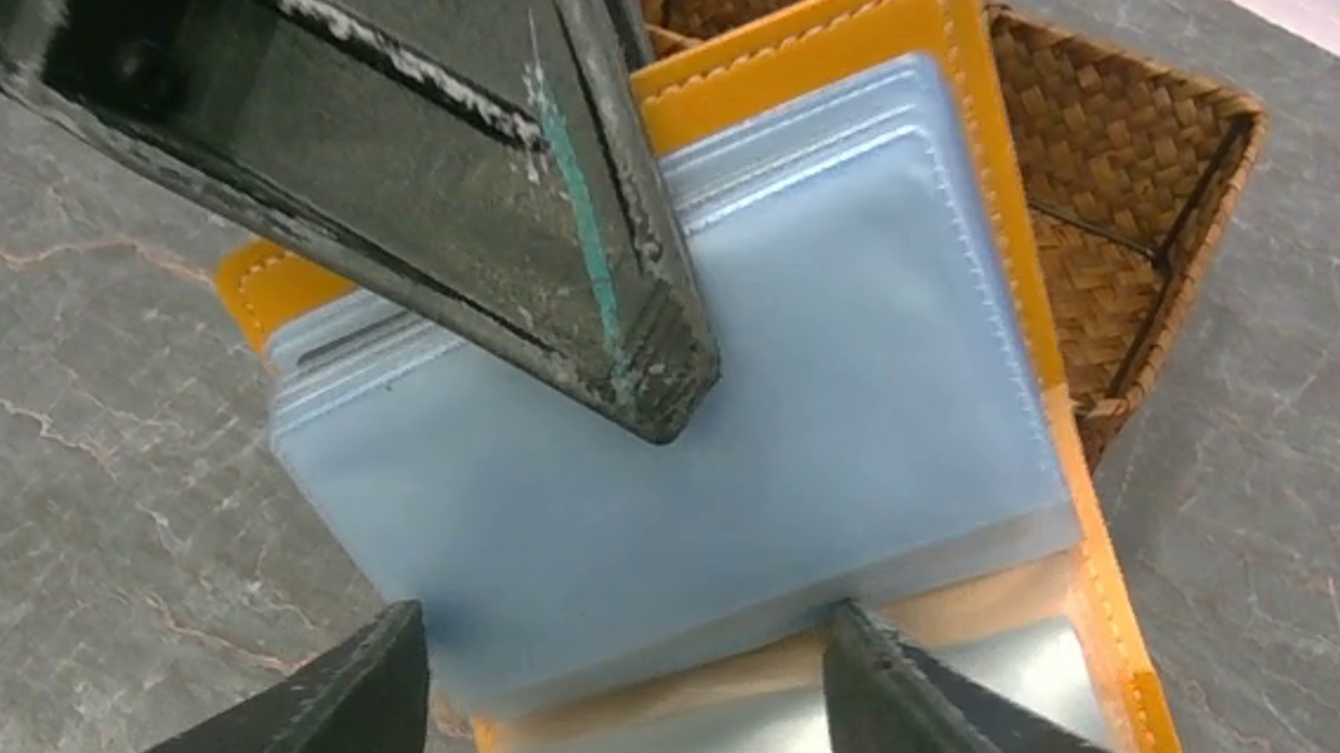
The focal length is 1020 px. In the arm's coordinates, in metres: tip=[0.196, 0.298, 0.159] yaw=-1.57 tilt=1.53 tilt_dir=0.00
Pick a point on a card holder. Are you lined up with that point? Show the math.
Card holder: pixel (609, 560)
Going straight down, the gripper lands at: (625, 620)
Offset right in the image ~ -0.002 m
Offset up in the image ~ 0.000 m
Image right, in the arm's axes = (cos(yaw), sin(yaw)) = (cos(-1.57), sin(-1.57)) = (0.001, -1.000)
Image up, in the arm's axes = (-sin(yaw), cos(yaw)) = (1.000, 0.001)
Move = offset right * image right + offset up * image up = -0.002 * (0.001, -1.000) + 0.000 * (1.000, 0.001) = (0.000, 0.002) m
New position = tip + move = (0.196, 0.298) + (0.000, 0.002) = (0.196, 0.300) m
Length of the move = sqrt(0.000**2 + 0.002**2) = 0.002 m
Lined up (within 0.02 m)? 0.002 < 0.02, so yes
